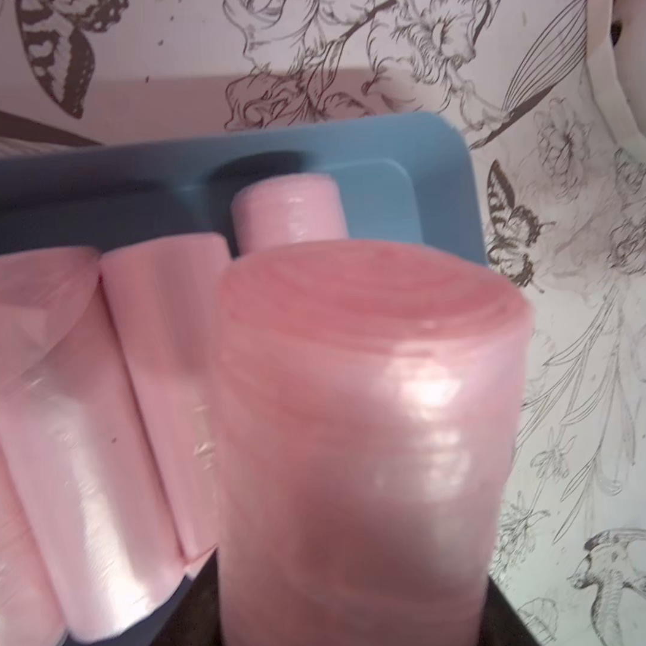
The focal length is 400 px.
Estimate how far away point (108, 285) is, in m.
0.132
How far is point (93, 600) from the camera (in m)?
0.134
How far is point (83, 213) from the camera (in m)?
0.164
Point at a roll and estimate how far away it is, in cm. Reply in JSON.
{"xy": [40, 351], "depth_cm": 12.3}
